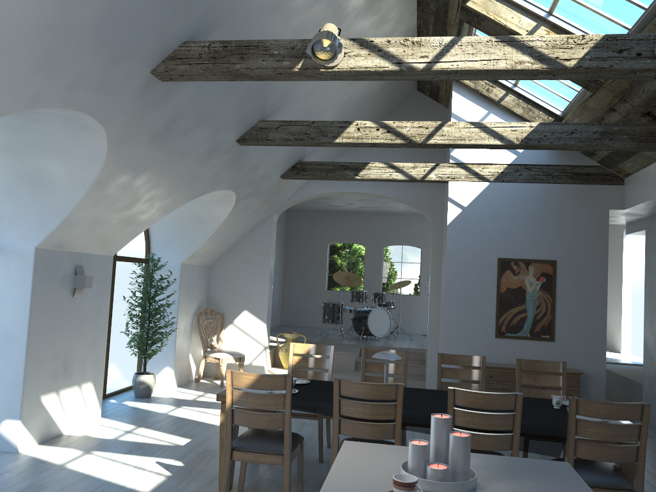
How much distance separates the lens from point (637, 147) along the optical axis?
5468 millimetres

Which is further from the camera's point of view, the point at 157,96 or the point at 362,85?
the point at 362,85

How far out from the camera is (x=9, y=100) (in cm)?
345

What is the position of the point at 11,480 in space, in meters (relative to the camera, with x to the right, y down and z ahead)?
(-2.42, 1.80, 4.34)

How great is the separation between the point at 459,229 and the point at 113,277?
4595 mm

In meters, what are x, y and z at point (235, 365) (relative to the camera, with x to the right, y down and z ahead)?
(-1.50, 1.94, 9.23)

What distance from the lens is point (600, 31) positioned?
17.4 feet

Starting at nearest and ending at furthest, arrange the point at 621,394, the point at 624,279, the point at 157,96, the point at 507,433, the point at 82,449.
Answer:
the point at 507,433
the point at 157,96
the point at 82,449
the point at 621,394
the point at 624,279

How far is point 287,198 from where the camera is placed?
9.21 m

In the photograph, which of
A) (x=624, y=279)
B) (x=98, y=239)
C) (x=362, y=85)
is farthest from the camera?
(x=624, y=279)

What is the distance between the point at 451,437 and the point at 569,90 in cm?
569

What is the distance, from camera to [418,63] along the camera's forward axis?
12.6ft

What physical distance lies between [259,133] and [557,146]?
9.95ft

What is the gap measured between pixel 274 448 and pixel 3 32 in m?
3.02

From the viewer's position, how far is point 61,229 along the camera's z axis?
5143 mm

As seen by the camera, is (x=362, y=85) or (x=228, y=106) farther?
(x=362, y=85)

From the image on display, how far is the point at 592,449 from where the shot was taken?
3519mm

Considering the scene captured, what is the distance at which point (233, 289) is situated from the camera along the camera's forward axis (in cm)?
933

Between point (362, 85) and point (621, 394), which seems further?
point (621, 394)

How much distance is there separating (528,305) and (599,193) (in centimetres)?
171

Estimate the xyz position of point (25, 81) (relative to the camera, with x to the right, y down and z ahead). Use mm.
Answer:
(-1817, -992, 3418)

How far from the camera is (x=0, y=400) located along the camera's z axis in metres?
5.06

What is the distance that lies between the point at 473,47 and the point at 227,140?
2965 millimetres
